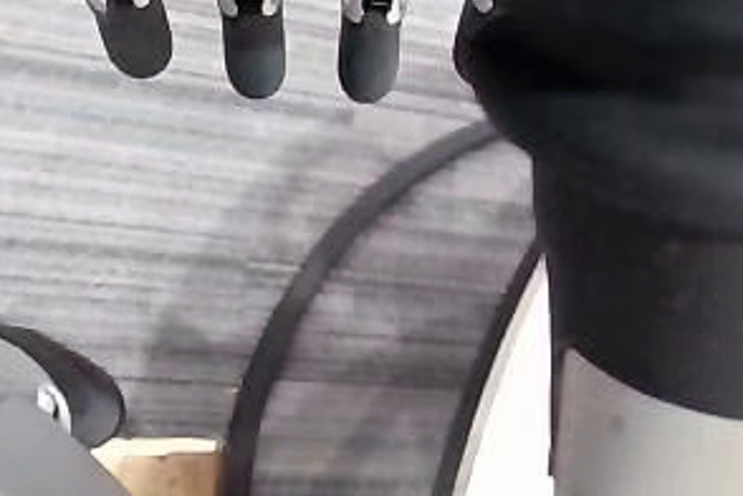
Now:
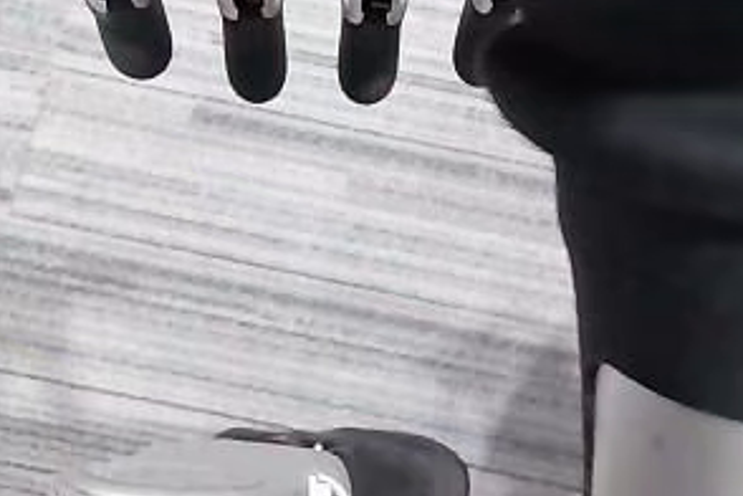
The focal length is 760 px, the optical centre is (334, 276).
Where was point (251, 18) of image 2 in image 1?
on the gripper
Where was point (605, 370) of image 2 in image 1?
on the gripper
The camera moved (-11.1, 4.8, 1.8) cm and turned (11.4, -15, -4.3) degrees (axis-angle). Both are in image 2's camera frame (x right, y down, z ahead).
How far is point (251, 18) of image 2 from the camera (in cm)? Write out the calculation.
Same point in image 1: it moves with the camera, so can't triangulate
Estimated depth ~ 17.8 cm
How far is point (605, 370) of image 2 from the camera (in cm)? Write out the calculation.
Same point in image 1: it moves with the camera, so can't triangulate
Estimated depth ~ 7.0 cm
